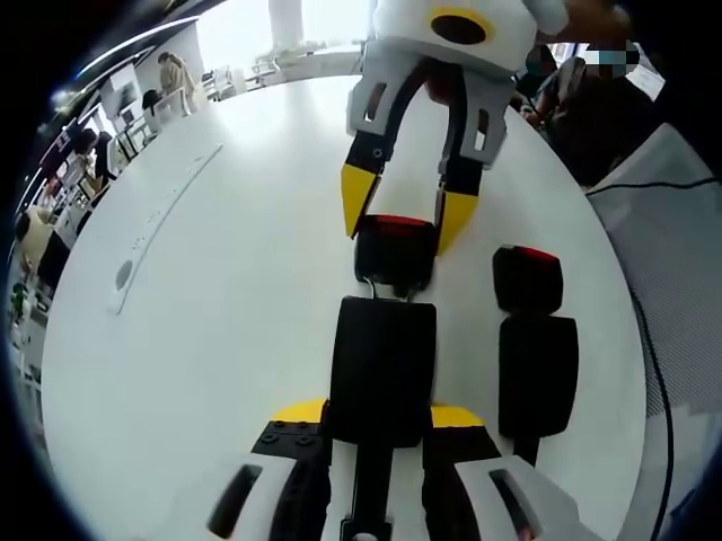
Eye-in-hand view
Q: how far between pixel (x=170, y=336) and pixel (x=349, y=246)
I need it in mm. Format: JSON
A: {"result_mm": 159}
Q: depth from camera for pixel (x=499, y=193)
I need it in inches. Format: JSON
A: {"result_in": 8.1}
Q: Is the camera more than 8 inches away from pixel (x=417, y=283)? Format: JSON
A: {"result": false}
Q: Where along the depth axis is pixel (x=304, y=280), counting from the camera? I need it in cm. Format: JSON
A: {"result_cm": 15.7}
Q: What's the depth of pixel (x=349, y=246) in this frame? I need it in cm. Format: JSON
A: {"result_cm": 17.0}
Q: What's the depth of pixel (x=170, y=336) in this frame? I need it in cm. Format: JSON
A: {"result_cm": 13.2}
